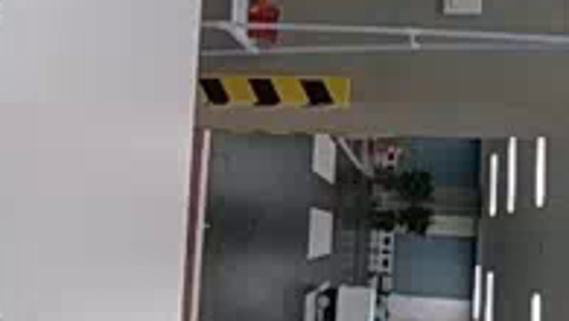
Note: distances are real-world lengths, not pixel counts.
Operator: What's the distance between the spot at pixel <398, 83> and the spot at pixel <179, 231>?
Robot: 170.2 centimetres
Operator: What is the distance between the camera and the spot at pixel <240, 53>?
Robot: 230.3 centimetres
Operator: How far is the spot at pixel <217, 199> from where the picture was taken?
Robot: 350.5 centimetres
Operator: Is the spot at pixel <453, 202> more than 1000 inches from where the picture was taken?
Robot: no
